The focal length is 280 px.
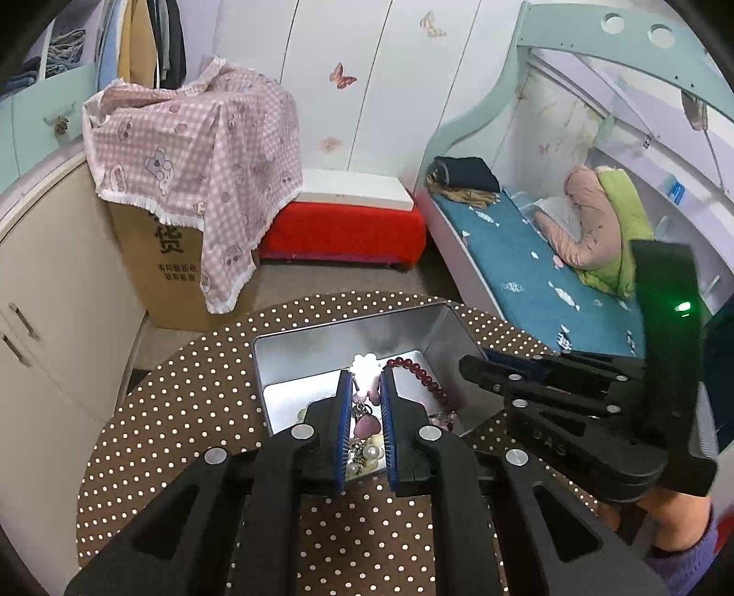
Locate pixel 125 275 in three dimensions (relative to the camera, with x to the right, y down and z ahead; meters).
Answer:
(-0.856, -0.113, 0.723)

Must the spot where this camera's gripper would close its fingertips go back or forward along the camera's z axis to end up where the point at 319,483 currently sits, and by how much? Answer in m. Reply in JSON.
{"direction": "back", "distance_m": 0.069}

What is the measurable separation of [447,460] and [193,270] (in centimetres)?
94.5

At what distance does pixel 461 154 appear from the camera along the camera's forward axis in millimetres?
1326

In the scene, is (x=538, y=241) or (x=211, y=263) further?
(x=538, y=241)

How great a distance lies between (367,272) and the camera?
143.7cm

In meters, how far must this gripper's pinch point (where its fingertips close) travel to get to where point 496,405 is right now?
0.102

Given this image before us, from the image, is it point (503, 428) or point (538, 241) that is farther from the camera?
point (538, 241)

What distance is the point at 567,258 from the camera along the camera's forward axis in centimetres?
109.0

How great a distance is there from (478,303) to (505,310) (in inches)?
5.40

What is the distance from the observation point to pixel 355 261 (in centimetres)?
138.0

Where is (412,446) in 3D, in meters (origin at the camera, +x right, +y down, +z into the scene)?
(0.013, 0.040, 0.074)

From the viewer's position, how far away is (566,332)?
78.3 cm

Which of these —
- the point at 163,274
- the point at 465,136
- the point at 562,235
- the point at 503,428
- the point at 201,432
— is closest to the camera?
the point at 201,432

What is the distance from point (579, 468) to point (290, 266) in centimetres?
138.4

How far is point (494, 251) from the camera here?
1.009 m

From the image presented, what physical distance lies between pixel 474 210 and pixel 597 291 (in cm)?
74.4

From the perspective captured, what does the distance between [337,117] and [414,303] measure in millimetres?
1246

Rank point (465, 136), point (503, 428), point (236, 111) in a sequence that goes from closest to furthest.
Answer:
point (503, 428), point (236, 111), point (465, 136)

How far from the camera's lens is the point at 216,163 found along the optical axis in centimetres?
51.5

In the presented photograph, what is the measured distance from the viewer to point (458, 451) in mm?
66

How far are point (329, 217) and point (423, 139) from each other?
2.198ft

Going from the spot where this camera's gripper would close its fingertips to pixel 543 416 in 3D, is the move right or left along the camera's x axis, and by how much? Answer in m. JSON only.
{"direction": "right", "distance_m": 0.083}

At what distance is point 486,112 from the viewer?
112.8cm

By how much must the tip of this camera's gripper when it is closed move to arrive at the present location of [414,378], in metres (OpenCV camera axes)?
(0.040, 0.026, 0.107)

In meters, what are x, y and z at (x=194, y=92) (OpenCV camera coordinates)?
(-0.688, -0.854, 0.720)
